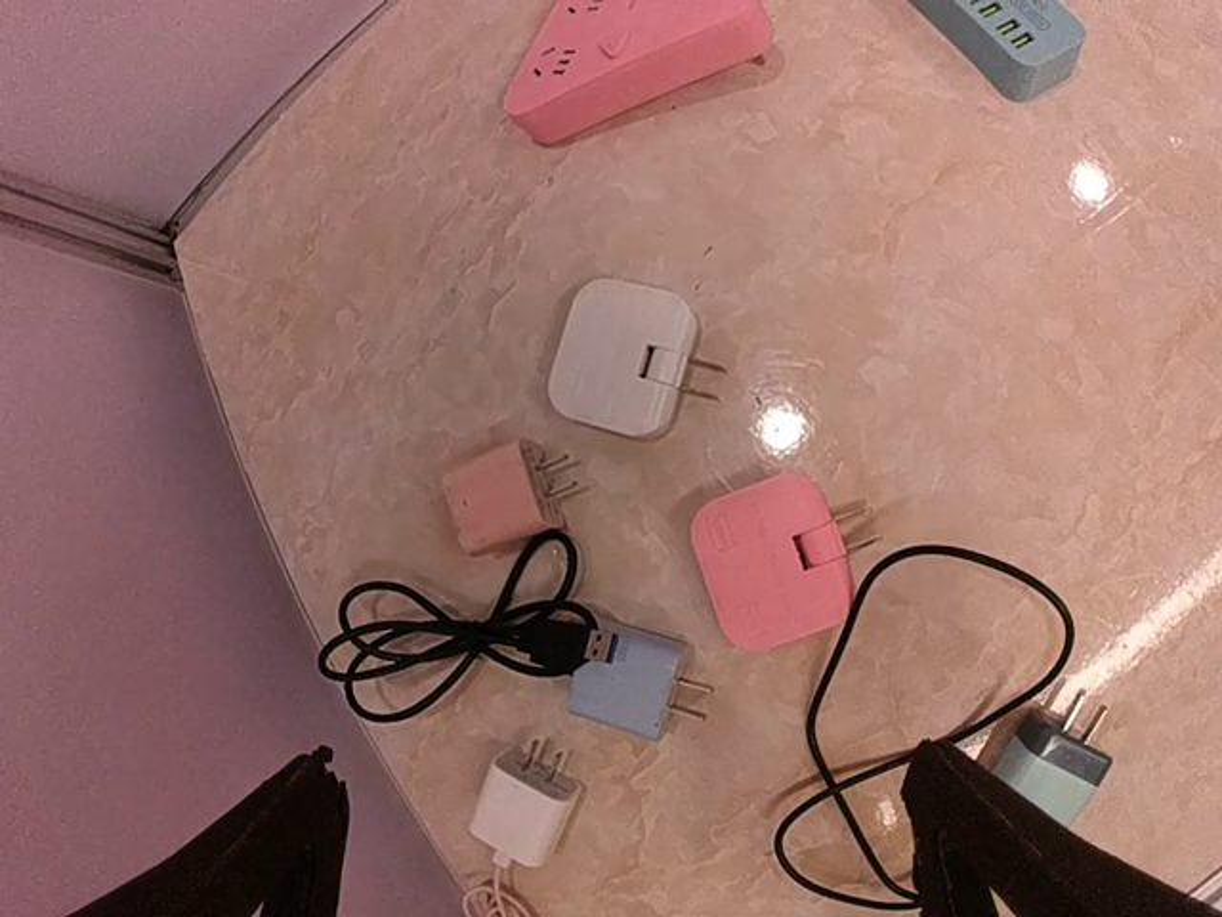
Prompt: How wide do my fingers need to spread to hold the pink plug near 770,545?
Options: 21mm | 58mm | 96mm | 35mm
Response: 58mm

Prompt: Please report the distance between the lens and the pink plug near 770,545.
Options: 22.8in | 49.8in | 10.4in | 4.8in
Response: 10.4in

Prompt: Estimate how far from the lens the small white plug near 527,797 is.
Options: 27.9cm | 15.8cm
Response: 27.9cm

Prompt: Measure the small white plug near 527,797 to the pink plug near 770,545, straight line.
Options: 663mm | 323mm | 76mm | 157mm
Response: 157mm

